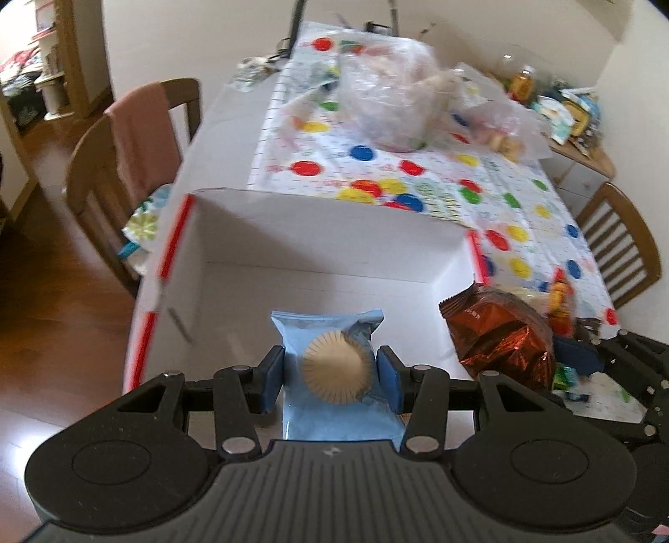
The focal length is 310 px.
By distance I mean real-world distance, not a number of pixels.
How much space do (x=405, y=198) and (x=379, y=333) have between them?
0.231 metres

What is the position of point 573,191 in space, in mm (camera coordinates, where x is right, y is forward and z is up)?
(906, 884, 324)

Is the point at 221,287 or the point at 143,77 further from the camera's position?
the point at 143,77

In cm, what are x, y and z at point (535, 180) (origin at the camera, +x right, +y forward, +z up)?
(48.3, 60.2, 23.2)

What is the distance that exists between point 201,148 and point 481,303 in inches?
18.68

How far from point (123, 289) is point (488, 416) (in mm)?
1316

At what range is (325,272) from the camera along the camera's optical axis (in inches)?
13.99

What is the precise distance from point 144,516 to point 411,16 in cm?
107.9

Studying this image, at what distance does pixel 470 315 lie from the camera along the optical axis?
152mm

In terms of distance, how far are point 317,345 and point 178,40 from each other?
39.63 inches

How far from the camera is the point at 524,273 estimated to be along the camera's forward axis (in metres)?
0.424

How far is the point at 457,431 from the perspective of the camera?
10.58 inches

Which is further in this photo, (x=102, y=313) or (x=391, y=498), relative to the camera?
(x=102, y=313)

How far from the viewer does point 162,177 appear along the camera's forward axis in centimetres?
62.5

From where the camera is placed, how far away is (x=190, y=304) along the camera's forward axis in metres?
0.282

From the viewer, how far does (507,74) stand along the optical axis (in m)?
0.739

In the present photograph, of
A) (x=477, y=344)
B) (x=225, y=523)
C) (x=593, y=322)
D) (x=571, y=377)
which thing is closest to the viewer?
(x=225, y=523)

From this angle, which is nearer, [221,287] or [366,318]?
[366,318]

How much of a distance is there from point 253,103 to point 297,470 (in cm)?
65.4

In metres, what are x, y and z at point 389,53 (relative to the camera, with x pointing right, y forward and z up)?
(0.101, 0.436, 0.391)

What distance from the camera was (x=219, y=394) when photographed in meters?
0.081

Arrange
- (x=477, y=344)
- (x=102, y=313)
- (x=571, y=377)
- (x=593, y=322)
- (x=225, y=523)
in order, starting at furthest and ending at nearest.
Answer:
(x=102, y=313) > (x=593, y=322) > (x=571, y=377) > (x=477, y=344) > (x=225, y=523)

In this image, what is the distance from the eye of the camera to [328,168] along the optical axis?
0.463 meters
